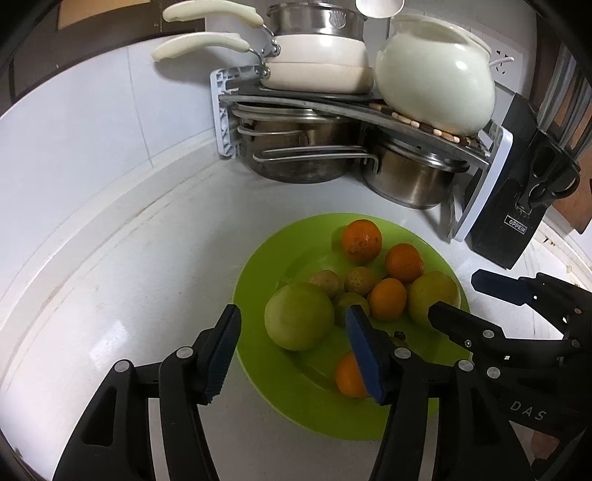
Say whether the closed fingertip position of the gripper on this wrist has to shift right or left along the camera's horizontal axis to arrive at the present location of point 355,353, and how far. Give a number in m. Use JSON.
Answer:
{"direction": "right", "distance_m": 0.028}

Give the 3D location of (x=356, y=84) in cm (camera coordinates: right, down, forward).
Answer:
(8.0, -21.3, 22.6)

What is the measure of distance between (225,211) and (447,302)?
0.263 metres

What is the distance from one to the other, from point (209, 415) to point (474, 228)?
375 millimetres

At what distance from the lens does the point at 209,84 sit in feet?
0.918

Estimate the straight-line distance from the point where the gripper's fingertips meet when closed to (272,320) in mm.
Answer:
21

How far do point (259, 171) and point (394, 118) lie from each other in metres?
0.208

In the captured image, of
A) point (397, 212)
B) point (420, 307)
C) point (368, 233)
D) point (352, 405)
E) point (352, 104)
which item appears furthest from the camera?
point (397, 212)

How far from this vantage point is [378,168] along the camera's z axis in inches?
11.34

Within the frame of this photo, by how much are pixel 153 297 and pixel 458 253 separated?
364mm

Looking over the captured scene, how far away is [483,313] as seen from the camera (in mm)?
183

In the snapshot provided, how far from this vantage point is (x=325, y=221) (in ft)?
0.795

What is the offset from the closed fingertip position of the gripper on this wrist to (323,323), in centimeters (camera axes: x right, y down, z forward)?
(2.0, 1.3, 1.3)

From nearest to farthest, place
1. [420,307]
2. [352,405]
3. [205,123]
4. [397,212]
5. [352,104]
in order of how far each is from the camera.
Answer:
[352,405] → [420,307] → [352,104] → [397,212] → [205,123]

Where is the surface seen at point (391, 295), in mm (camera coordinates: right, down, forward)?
(78, 35, 166)

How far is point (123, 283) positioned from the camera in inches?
7.84

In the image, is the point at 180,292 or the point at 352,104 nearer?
the point at 180,292

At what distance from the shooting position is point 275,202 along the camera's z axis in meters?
0.296

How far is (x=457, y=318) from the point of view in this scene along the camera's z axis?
10.1 centimetres

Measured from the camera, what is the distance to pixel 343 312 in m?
0.167

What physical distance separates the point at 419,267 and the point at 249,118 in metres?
0.259

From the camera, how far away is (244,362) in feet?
0.466

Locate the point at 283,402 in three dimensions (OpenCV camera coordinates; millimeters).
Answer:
(-7, 99, 125)

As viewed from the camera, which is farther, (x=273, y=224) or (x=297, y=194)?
(x=297, y=194)

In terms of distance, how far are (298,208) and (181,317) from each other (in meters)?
0.188

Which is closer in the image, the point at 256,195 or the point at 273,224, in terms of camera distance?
the point at 273,224

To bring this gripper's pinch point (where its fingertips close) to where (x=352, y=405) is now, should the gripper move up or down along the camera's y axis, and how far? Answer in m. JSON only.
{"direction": "down", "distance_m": 0.072}
